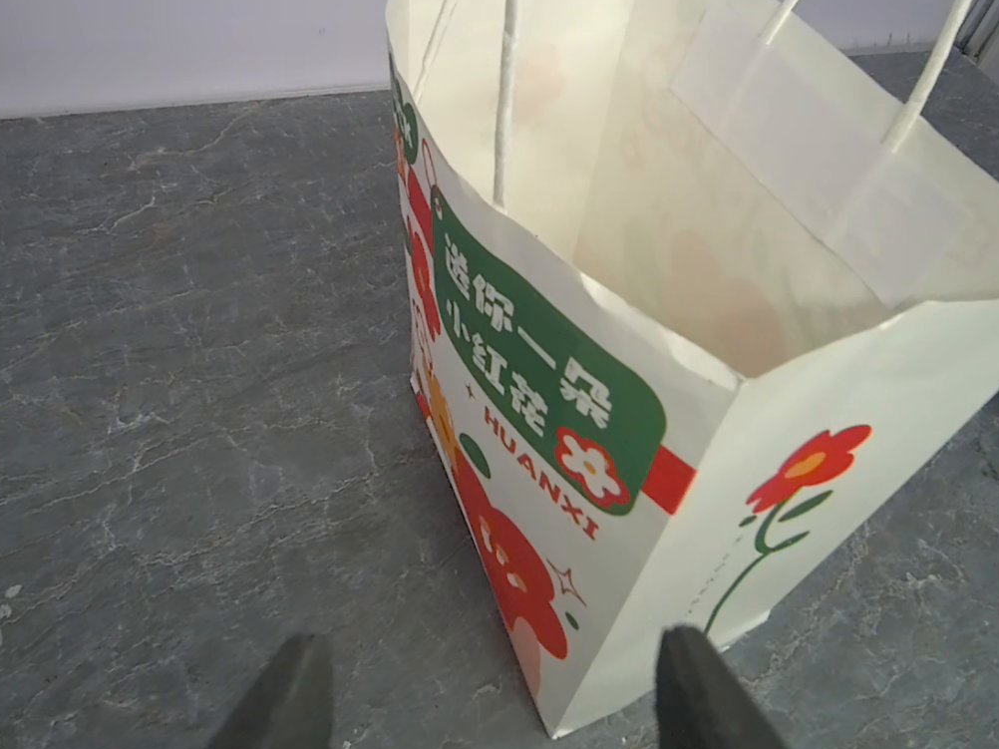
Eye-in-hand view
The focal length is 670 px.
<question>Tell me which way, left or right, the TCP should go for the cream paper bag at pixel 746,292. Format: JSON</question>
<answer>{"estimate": "right"}</answer>
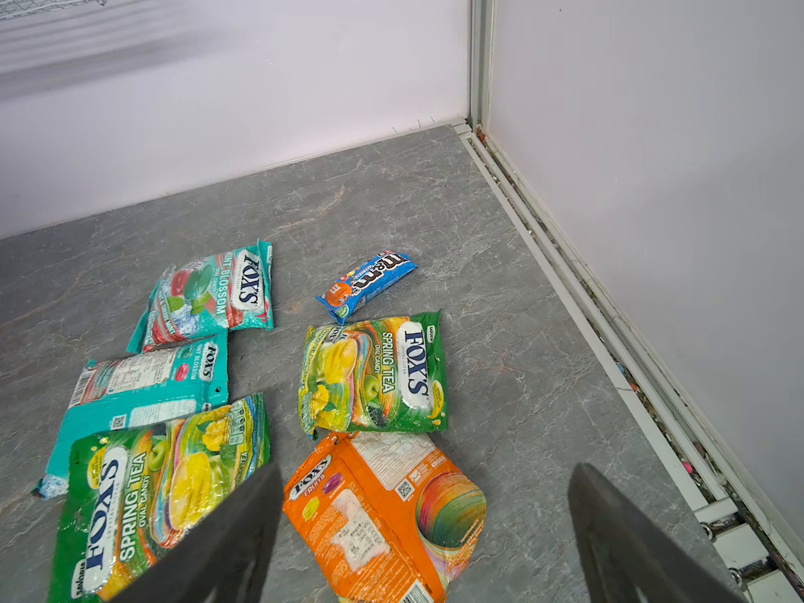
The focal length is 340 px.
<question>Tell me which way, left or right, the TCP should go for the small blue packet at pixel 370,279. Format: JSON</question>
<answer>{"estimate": "left"}</answer>
